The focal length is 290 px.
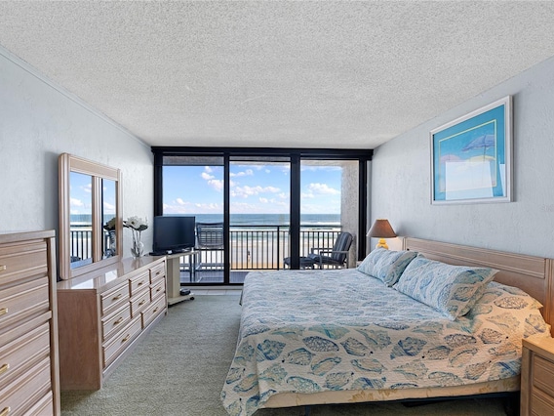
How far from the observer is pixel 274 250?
790 cm

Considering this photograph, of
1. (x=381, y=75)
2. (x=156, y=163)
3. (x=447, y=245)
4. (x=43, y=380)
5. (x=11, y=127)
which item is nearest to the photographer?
(x=43, y=380)

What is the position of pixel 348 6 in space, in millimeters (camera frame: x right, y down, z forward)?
(369, -1045, 1548)

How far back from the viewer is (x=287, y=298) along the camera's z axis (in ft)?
8.80

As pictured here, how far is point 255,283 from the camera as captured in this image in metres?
3.18

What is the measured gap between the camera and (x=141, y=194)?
14.8ft

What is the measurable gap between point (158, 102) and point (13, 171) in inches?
54.2

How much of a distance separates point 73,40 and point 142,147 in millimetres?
2933

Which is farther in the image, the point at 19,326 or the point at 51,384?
the point at 51,384

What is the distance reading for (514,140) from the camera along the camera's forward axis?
2.46 meters

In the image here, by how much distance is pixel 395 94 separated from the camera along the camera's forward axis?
2782 millimetres

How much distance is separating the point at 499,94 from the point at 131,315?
389 cm

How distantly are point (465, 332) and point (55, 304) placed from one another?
2.58 metres

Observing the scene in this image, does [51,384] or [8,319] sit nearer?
[8,319]

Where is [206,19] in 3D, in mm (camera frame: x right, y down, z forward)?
(-397, -1053, 1626)

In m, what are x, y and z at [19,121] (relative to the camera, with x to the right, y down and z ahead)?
(-1.84, -0.62, 2.02)

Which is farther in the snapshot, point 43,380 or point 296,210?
point 296,210

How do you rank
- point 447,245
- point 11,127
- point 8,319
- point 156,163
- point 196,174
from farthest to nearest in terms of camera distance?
point 196,174 > point 156,163 > point 447,245 > point 11,127 > point 8,319

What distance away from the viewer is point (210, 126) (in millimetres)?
3771

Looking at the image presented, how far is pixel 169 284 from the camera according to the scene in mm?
4352

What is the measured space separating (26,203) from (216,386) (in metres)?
1.99

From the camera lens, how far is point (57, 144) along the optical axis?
2454 millimetres

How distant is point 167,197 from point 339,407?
4.49m
